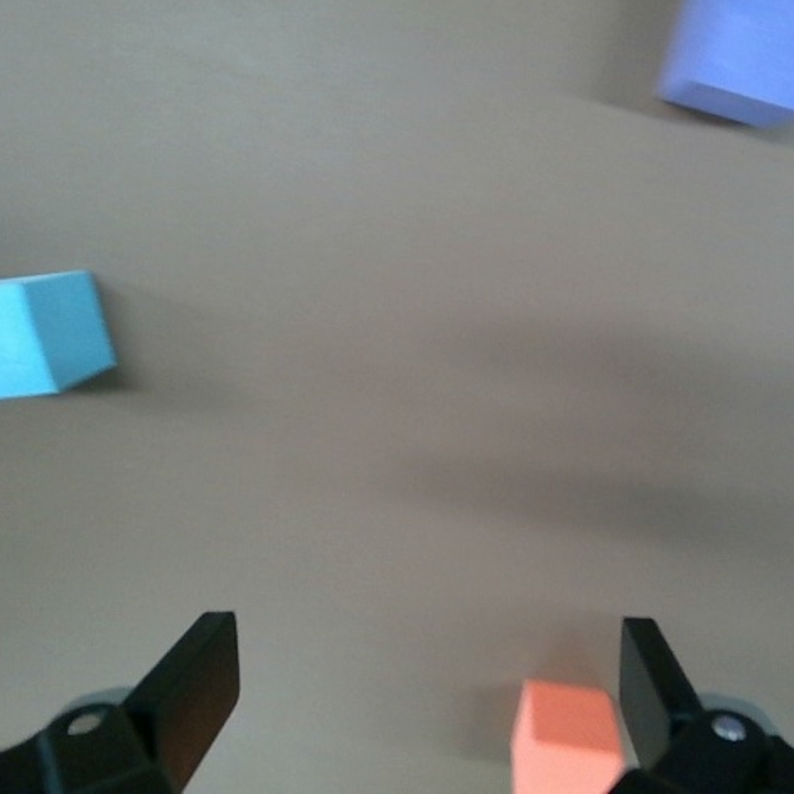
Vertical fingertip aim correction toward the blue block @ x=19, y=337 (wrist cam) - up
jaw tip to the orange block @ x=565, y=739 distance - 32.0 cm
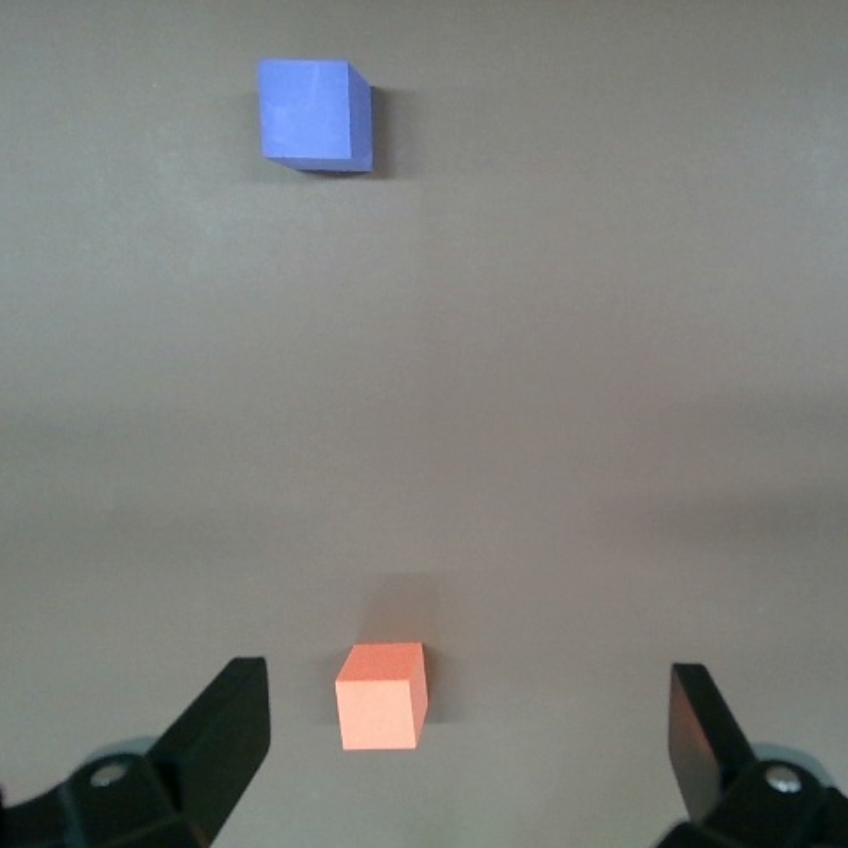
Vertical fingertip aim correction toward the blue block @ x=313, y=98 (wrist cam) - up
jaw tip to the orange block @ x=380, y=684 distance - 41.9 cm
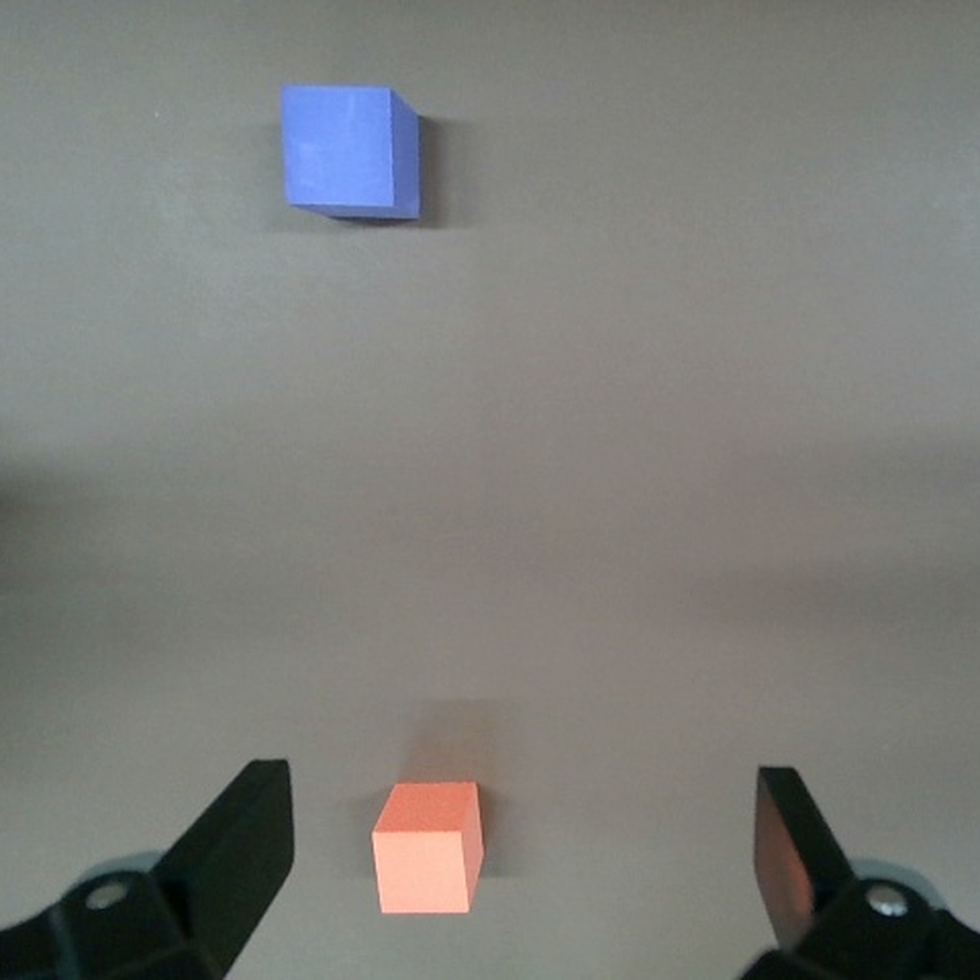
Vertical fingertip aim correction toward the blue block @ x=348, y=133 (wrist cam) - up
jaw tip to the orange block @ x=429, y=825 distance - 41.1 cm
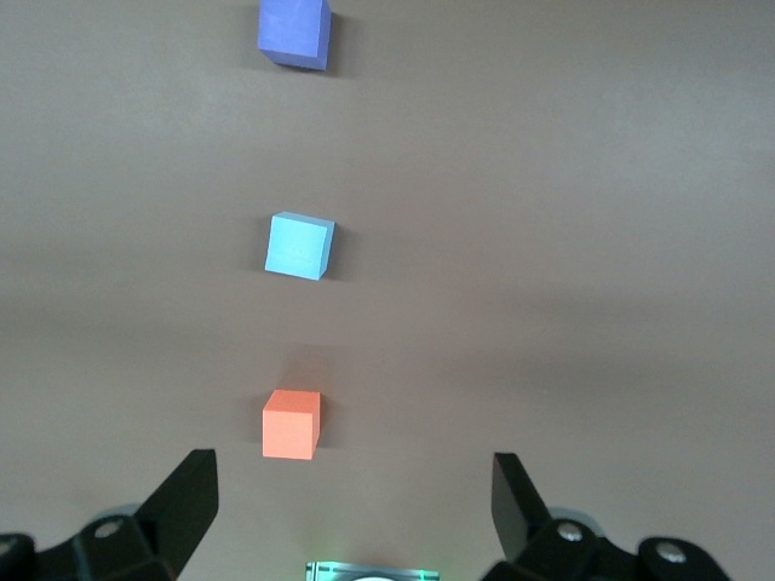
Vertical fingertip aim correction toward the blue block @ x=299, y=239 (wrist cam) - up
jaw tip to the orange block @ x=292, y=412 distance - 42.0 cm
